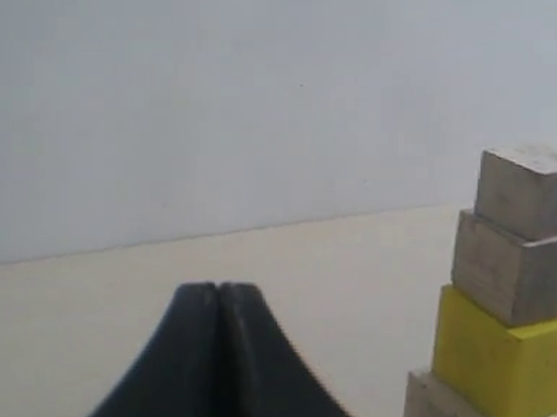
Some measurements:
What's the z-distance of the spot at pixel (284, 61) from the camera?

737 mm

Which sits in front relative to the camera, the spot at pixel (527, 282) or the spot at pixel (126, 240)?

the spot at pixel (527, 282)

Range to the spot at pixel (126, 282)?

681 mm

Which is nearer to the camera, would you say: the spot at pixel (146, 372) or the spot at pixel (488, 274)?

the spot at pixel (146, 372)

Any idea how far the spot at pixel (488, 274) is from the spot at pixel (146, 372)?

351 mm

depth of the spot at pixel (329, 78)

770 mm

If you measured straight from the spot at pixel (126, 282) to the spot at pixel (329, 78) with a ruler, what would you get?

306 mm

